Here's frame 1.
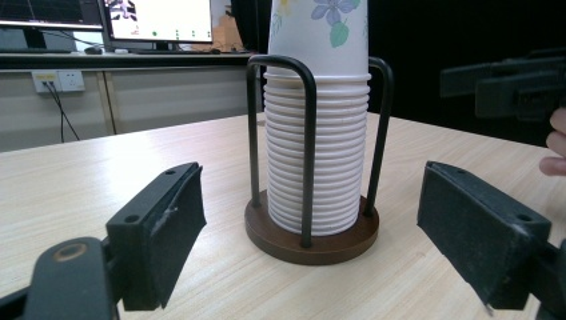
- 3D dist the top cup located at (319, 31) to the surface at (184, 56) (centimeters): 148.8
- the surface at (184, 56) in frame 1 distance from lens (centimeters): 147.5
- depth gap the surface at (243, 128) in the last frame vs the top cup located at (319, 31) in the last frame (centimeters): 34.9
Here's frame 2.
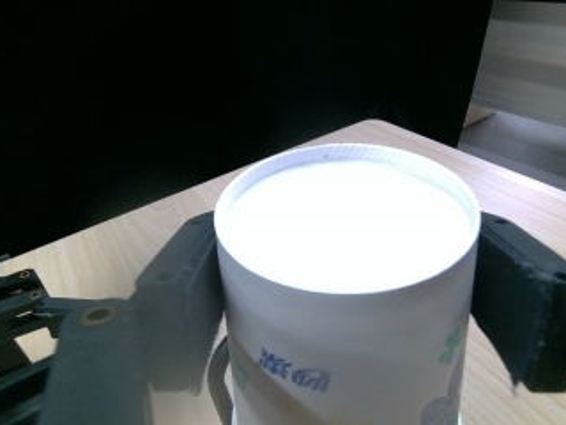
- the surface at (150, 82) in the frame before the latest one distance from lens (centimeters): 146.8
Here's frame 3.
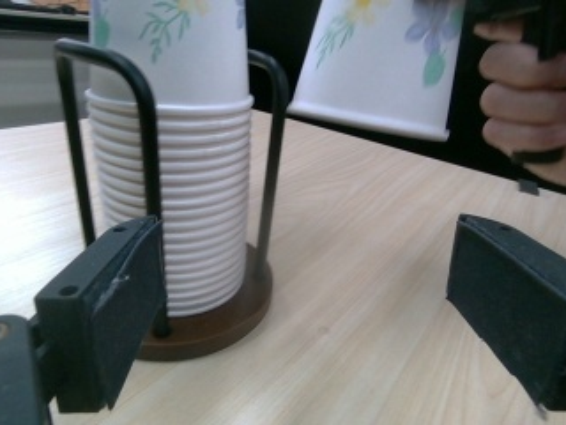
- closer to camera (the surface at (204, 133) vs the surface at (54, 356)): surface at (54, 356)
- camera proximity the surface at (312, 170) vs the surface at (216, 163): surface at (216, 163)
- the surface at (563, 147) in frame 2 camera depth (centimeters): 162.8
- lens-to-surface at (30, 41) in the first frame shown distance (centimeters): 144.4
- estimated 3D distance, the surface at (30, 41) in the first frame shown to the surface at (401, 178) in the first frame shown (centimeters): 189.6
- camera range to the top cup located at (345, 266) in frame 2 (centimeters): 6.7
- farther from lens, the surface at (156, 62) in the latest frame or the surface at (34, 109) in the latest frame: surface at (34, 109) in the latest frame
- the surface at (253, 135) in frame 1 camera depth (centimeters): 22.1
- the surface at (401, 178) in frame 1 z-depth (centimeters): 32.7
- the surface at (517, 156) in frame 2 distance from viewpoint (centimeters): 164.6
